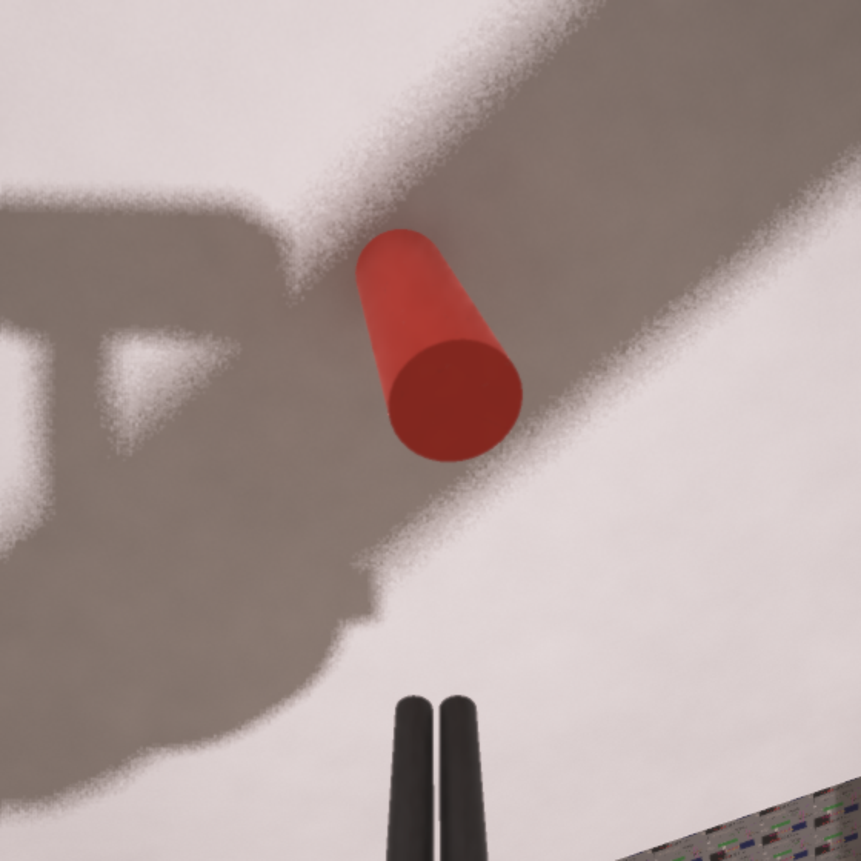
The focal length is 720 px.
- If I'm the end effector, what's the offset to the cylinder at <434, 351> from my fingertips? Give it in metres.
- left 0.000 metres; up 0.049 metres; forward 0.022 metres
- the depth at the surface at <146, 165>? Give it in metres.
- about 0.137 metres
- What is the current distance between the fingertips and the surface at <552, 708>? Give it in metres.
- about 0.149 metres
- tell me up or down in the wrist image to point at the surface at <146, 165>
- up
